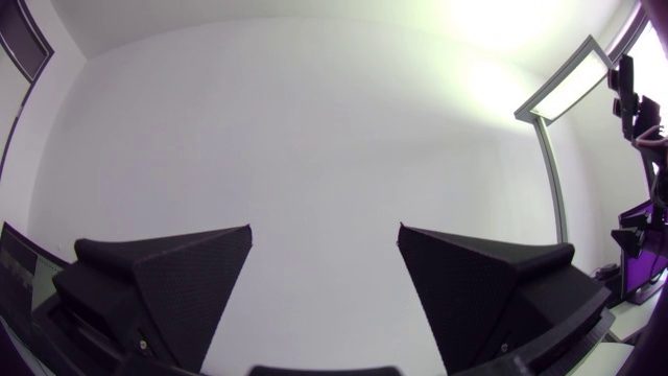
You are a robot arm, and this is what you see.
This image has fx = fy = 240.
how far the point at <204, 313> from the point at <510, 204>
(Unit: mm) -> 1320 mm
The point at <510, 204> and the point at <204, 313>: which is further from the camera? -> the point at <510, 204>
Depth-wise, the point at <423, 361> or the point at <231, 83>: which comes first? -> the point at <423, 361>
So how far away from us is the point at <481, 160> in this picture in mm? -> 998 mm
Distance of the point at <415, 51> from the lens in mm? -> 1239 mm
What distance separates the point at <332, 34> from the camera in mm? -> 1238 mm
